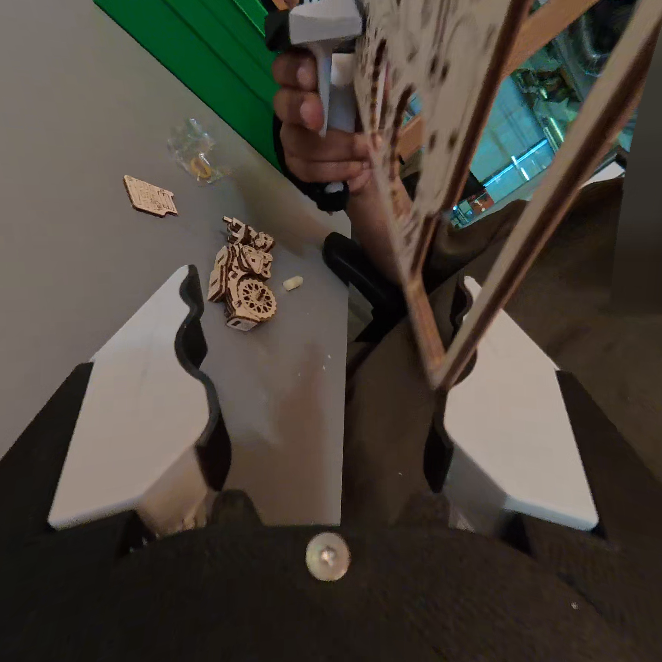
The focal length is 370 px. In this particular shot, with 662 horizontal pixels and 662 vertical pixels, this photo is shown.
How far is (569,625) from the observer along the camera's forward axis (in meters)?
0.047

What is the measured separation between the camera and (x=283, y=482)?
21.7cm

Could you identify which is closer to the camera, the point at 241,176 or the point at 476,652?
the point at 476,652

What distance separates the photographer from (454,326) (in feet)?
0.373

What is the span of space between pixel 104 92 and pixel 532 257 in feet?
1.143

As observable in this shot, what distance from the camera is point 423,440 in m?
0.296

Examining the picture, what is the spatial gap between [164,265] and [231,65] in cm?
29.4

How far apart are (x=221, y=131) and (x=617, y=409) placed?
0.446m

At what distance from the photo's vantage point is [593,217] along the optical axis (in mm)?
322

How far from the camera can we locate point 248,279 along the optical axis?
26.7cm

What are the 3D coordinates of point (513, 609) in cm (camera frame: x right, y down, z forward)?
(2.2, 3.4, 4.8)

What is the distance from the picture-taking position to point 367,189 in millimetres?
331

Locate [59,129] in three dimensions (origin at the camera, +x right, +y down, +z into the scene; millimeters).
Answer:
(-165, -123, 218)

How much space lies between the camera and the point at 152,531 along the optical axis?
6.4 centimetres

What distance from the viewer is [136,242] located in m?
0.222

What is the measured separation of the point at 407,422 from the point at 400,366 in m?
0.061

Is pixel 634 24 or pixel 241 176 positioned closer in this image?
pixel 634 24

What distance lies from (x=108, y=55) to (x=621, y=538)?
43.8 centimetres

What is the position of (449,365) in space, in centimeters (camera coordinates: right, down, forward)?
(2.4, 0.7, 7.5)
